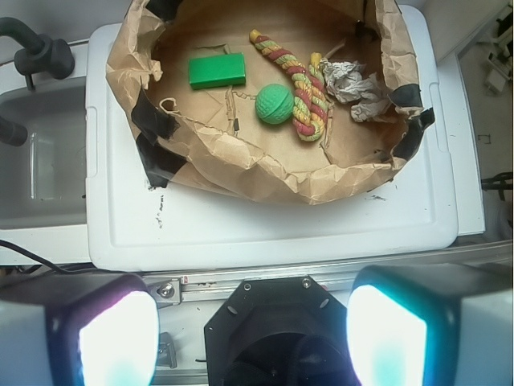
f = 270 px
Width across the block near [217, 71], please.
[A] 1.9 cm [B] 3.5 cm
B
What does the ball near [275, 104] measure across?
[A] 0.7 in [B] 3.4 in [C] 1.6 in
C
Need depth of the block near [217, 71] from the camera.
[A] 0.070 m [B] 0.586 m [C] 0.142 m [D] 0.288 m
D
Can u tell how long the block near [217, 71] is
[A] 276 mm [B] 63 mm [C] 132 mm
B
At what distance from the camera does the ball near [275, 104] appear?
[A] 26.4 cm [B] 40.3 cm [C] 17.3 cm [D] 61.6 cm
A
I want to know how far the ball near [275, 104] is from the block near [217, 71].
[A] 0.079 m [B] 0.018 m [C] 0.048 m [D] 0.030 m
A
